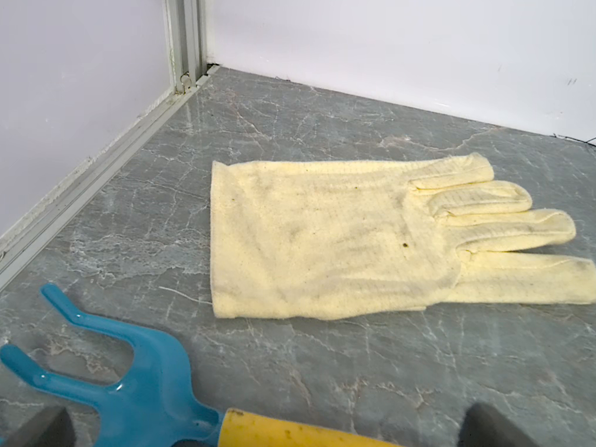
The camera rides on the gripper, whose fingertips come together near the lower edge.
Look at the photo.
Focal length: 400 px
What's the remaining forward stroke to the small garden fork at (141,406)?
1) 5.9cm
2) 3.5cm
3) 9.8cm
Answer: 1) 5.9cm
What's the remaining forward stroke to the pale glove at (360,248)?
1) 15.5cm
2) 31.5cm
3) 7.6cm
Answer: 1) 15.5cm
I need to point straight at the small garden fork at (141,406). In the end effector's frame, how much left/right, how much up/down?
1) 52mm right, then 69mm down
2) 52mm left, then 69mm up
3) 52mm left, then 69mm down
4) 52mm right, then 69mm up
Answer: 3) 52mm left, then 69mm down
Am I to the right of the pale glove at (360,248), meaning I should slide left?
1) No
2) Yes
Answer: 1) No
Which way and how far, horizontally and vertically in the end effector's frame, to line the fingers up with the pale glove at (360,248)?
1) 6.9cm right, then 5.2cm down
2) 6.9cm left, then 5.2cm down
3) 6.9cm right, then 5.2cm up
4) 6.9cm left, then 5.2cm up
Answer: 1) 6.9cm right, then 5.2cm down
